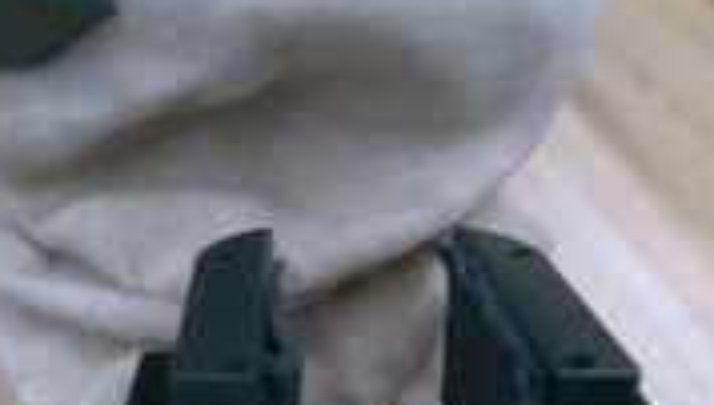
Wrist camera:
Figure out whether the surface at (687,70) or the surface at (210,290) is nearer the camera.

the surface at (210,290)

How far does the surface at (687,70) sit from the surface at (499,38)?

77 mm

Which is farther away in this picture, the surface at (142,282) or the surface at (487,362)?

the surface at (142,282)

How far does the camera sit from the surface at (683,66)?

164 mm

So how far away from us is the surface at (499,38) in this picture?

100 mm

